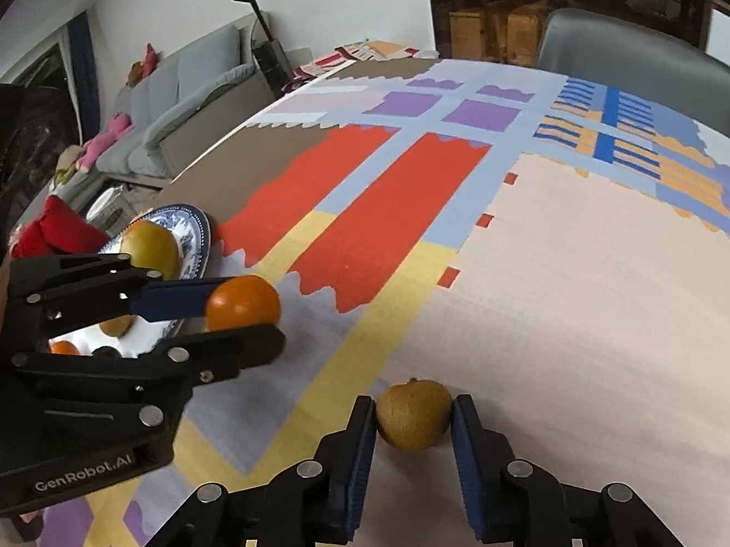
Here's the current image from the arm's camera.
Q: For the yellow pear located at [412, 410] to reach the location of the plate located at [186, 222], what distances along the camera's left/right, up/down and forward/back are needed? Give it in m. Count left and up and forward as positive.
A: (+0.186, +0.106, +0.123)
Q: To reach the orange located at [244, 301], which way would the yellow pear located at [412, 410] need to slide across the image, right or left?
A: left
Q: Is the orange located at [244, 301] at a larger or smaller distance from the camera than the plate located at [186, 222]? Say farther or closer.
A: closer
Q: Is the yellow pear located at [412, 410] narrow enough to fit between fingers that open to 0.04 meters?
A: Yes
Q: Is the yellow pear located at [412, 410] located up or down from the orange located at [244, 301], as seen in the picture?
A: down
